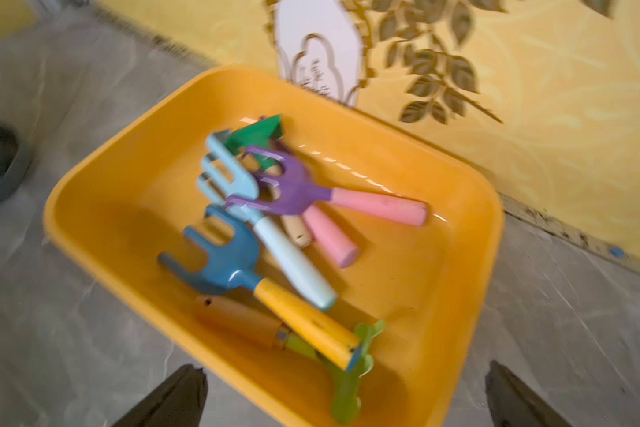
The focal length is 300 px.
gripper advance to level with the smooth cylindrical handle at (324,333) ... 11.3 centimetres
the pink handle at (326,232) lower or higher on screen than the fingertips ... higher
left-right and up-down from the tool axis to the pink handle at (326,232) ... left 1.2 centimetres; down 6.7 centimetres
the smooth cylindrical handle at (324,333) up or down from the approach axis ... down
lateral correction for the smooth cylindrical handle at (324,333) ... left 1.2 centimetres
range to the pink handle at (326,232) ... 30.6 centimetres
